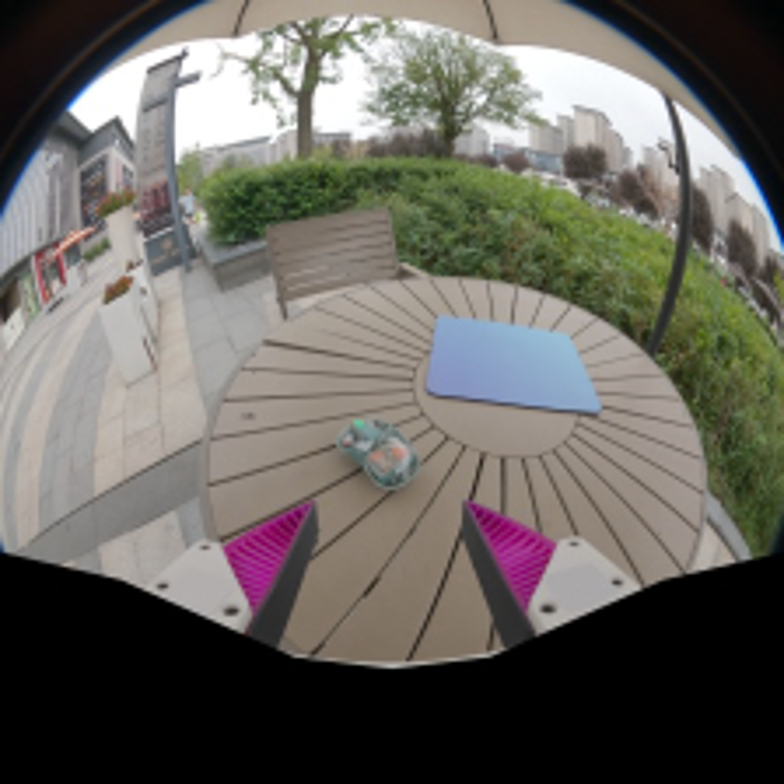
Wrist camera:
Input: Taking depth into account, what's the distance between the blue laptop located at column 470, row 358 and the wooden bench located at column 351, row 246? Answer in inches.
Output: 31.4 inches
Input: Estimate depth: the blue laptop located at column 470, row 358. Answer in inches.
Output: 17.9 inches
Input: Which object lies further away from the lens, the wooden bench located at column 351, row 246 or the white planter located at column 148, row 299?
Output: The white planter
